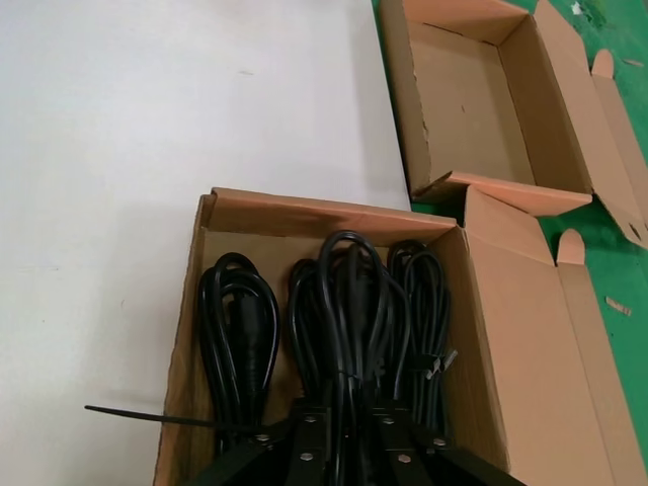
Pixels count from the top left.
The z-distance from the camera to point column 173, row 180 is 0.279 meters.
Looking through the camera, point column 634, row 321 is about 0.424 meters away.
The scene depth at point column 257, row 218 is 0.262 meters.
The estimated distance from point column 257, row 218 to point column 634, row 321 is 0.423 meters.
The depth of point column 76, row 18 is 0.292 meters.
For point column 230, row 219 versus point column 483, row 44, closer to the camera is point column 230, row 219.
Measured from the camera, point column 176, row 467 is 0.201 meters away.
The distance separating point column 76, row 18 and point column 483, row 44 is roughly 0.439 meters.
